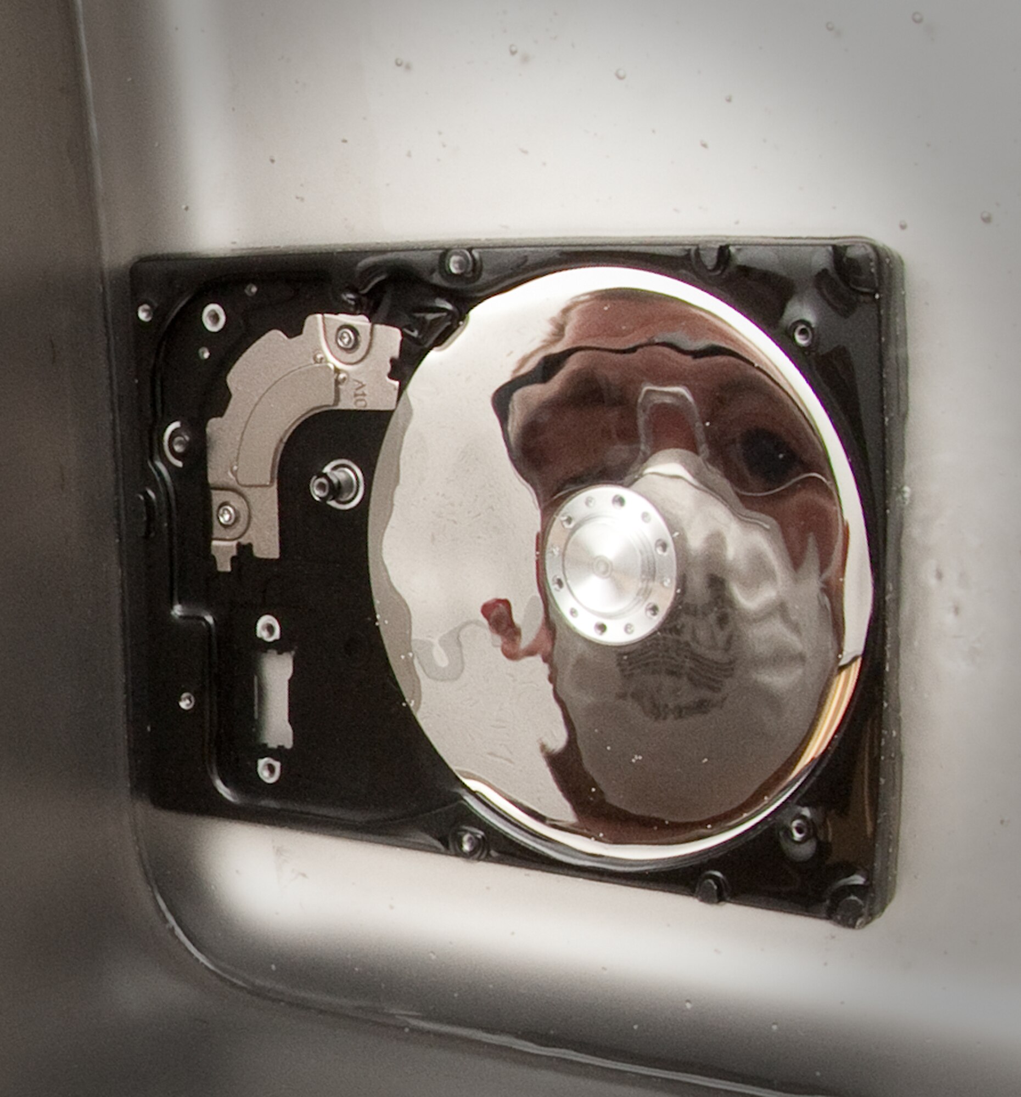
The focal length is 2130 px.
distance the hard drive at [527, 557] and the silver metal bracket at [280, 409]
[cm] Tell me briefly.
That's roughly 5.2 cm.
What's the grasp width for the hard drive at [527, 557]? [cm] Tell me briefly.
Something like 10.4 cm.
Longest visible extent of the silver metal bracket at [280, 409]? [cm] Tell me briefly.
around 4.8 cm
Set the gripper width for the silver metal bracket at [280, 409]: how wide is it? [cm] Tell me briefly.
My estimate is 2.9 cm.
